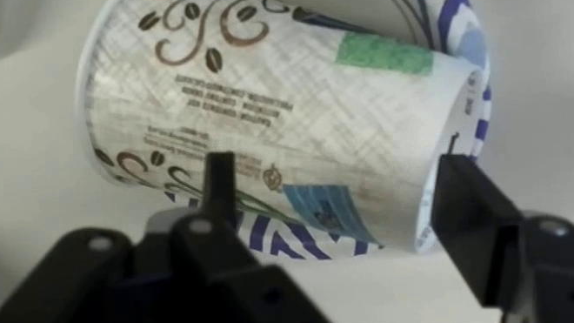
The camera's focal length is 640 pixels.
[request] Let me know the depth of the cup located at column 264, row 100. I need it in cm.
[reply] 18.0
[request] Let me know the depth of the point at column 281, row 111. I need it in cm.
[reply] 17.9
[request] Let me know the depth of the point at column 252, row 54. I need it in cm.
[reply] 18.5
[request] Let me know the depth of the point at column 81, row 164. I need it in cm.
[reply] 33.8
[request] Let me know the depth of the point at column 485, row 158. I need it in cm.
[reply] 27.1
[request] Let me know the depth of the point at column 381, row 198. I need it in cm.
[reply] 17.4
